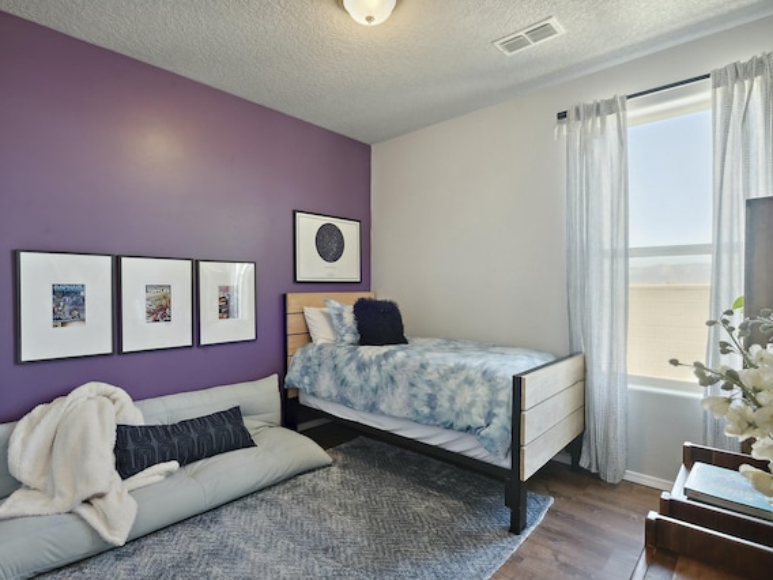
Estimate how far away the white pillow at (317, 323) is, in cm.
347.5
